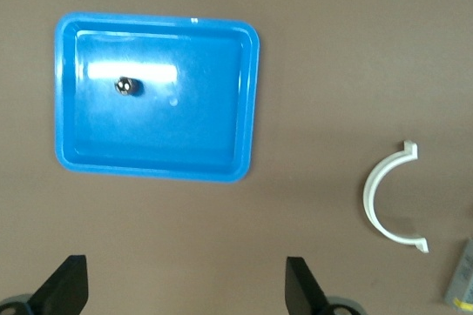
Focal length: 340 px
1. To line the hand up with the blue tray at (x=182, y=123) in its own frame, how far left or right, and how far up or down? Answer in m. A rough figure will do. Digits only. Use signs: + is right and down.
[-0.03, -0.07]
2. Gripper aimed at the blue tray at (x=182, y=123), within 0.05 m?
no
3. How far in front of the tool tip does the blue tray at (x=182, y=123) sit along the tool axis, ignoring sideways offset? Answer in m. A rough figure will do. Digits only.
0.43
